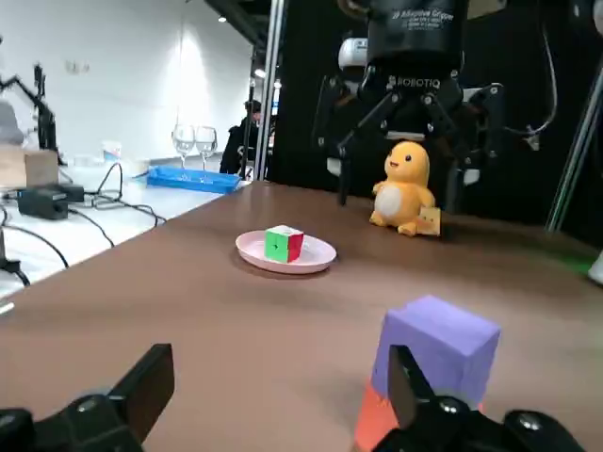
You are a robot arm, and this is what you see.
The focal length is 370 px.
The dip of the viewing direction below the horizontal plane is 15 degrees.
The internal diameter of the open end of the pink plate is 160 mm.
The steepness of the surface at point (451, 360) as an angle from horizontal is 88 degrees.
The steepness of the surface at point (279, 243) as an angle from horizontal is 84 degrees.
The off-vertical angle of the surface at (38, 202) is 6 degrees.
